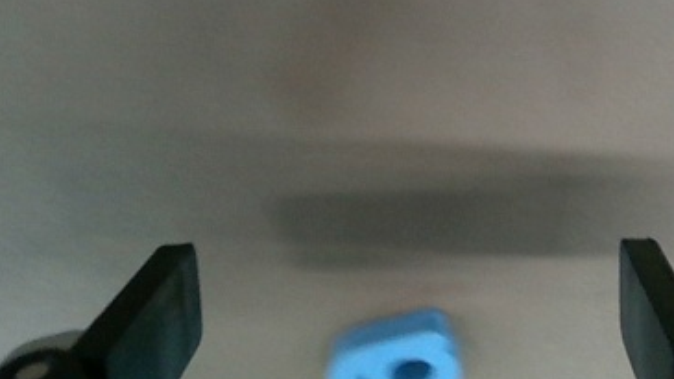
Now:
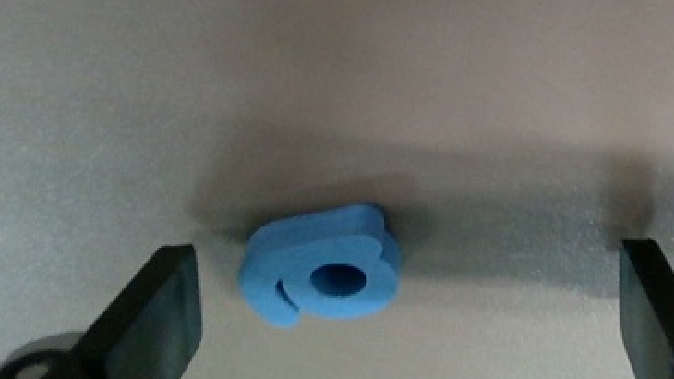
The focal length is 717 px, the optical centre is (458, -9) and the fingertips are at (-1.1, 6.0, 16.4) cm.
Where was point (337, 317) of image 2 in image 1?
out of view
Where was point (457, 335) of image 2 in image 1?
out of view
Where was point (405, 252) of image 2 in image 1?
[465, 347]
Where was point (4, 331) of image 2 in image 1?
out of view
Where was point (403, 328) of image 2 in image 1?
out of view
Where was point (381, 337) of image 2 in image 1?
out of view
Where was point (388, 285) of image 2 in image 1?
[454, 374]
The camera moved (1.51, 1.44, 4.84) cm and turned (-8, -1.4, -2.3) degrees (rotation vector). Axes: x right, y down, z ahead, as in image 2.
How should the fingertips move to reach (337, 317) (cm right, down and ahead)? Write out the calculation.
Same point in image 1: out of view, so can't triangulate
Depth: about 14.5 cm
Right of the camera = (x - centre x) * depth / focal length = (337 - 458) * 14.5 / 717 = -2.4 cm
Down from the camera = (y - centre y) * depth / focal length = (317 - (-9)) * 14.5 / 717 = 6.6 cm
Offset = (right, down, depth) - fingertips = (-2.4, 6.6, 14.5) - (-1.1, 6.0, 16.4) = (-1.3, 0.6, -1.9) cm
Would closing now pinch that exact spot? yes
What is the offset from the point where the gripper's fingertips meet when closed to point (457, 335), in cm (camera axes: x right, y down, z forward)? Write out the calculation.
Same point in image 1: out of view, so can't triangulate
Depth: about 16.0 cm
Right of the camera = (x - centre x) * depth / focal length = (457 - 458) * 16.0 / 717 = 0.0 cm
Down from the camera = (y - centre y) * depth / focal length = (335 - (-9)) * 16.0 / 717 = 7.7 cm
Offset = (right, down, depth) - fingertips = (0.0, 7.7, 16.0) - (-1.1, 6.0, 16.4) = (1.1, 1.7, -0.4) cm
Would closing now pinch that exact spot? maybe
